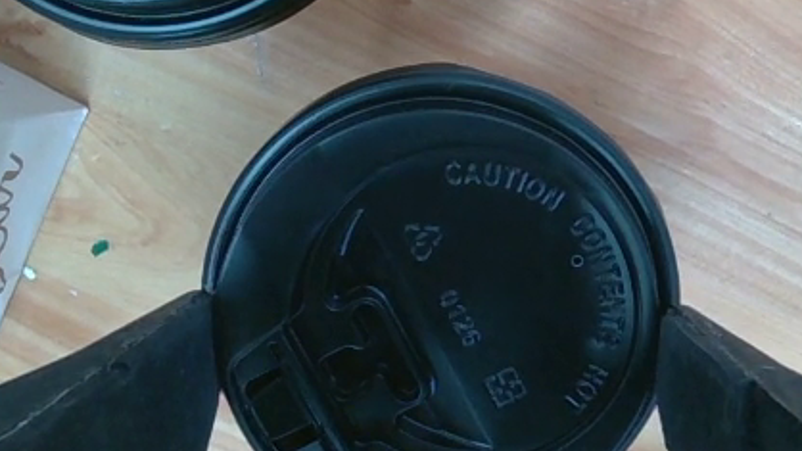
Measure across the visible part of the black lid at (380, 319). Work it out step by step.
Physical size: about 8.3 cm
Edges: (221, 372), (662, 226)
Size in pixels = sqrt((662 - 221)^2 + (372 - 226)^2) = 465 px
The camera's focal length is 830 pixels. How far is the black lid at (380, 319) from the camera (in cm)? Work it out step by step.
Distance = focal length * physical size / size in pixels = 830 * 8.3 / 465 = 14.8 cm
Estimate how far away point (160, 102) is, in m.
0.239
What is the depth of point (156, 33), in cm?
14.3
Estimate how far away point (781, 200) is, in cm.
24.0
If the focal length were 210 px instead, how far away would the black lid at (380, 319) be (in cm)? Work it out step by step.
Distance = focal length * physical size / size in pixels = 210 * 8.3 / 465 = 3.7 cm
